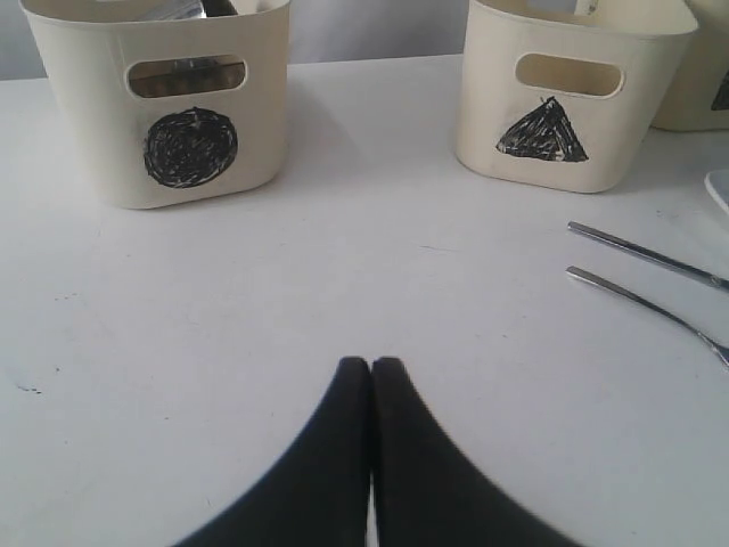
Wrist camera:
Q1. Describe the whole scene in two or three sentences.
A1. A pale tabletop holds several cream-coloured bins along its far side, with dark hand-drawn marks on their fronts. Thin metal utensils lie on the right, running out of view. The dark gripper reaches in from the bottom, and the middle of the table is clear.

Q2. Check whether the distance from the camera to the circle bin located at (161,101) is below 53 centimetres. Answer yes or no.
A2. Yes.

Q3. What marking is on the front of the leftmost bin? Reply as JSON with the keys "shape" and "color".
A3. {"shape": "circle", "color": "black"}

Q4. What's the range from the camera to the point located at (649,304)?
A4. ~38 centimetres.

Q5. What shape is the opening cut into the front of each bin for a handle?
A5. A wide slot with rounded ends

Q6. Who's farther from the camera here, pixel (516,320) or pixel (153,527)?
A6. Pixel (516,320).

